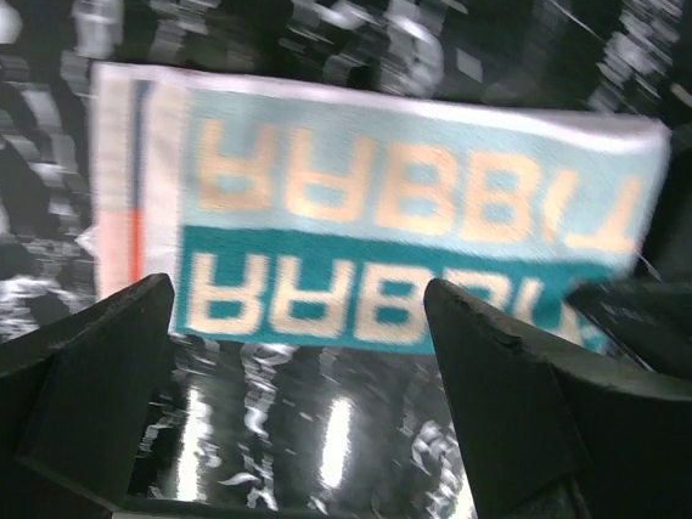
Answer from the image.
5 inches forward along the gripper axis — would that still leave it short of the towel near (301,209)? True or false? False
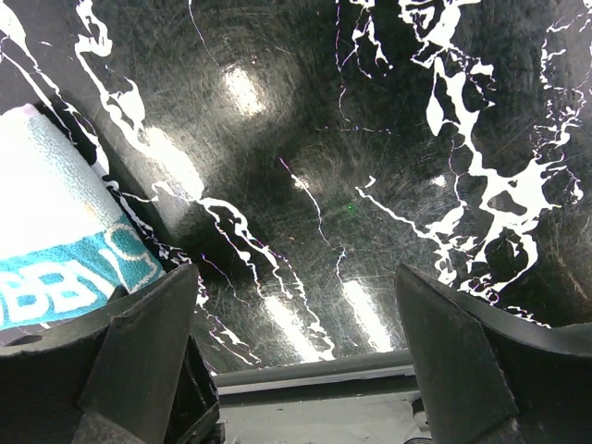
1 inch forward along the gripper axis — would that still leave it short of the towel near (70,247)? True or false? True
